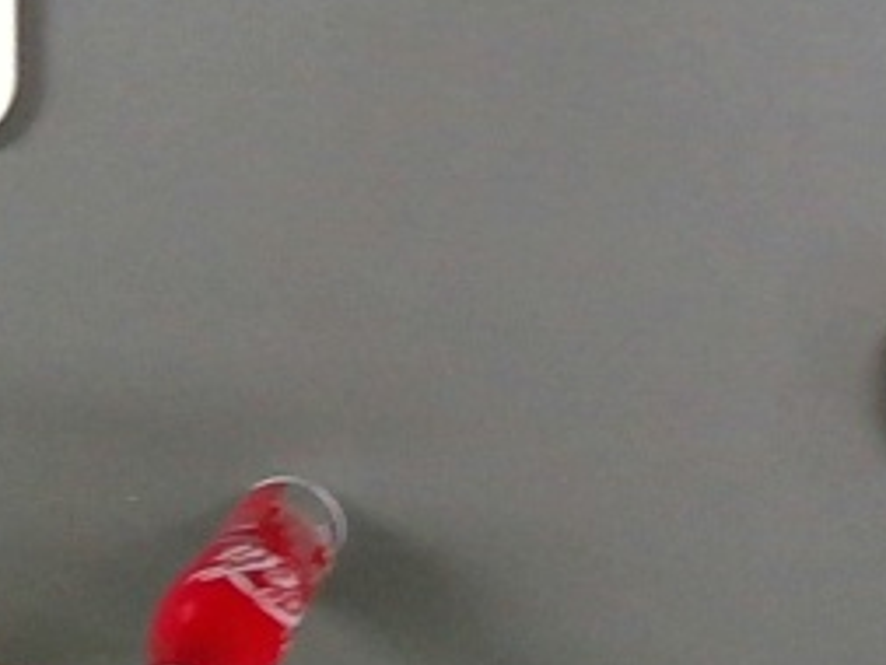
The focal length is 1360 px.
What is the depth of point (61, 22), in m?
0.591
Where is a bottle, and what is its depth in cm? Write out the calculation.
Location: (236, 603)
Opposite edges: (173, 589), (278, 659)
Size in pixels = sqrt((278 - 173)^2 + (659 - 589)^2) = 126 px
True size: about 4.8 cm
Distance from the camera = focal length * true size / size in pixels = 1360 * 4.8 / 126 = 51.8 cm
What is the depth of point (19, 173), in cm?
60.4
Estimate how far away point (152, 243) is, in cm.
60.9
